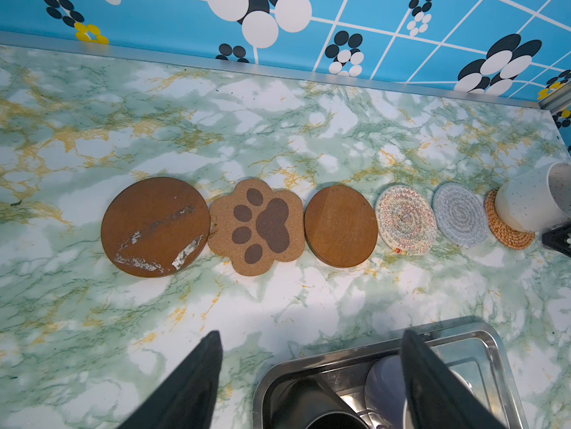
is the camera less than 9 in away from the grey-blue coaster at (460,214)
No.
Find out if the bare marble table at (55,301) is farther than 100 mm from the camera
Yes.
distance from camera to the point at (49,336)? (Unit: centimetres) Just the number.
26.6
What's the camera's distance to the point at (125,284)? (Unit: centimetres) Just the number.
28.9
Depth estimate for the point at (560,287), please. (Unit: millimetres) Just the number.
395
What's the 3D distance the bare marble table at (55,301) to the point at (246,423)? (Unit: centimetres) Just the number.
22.6
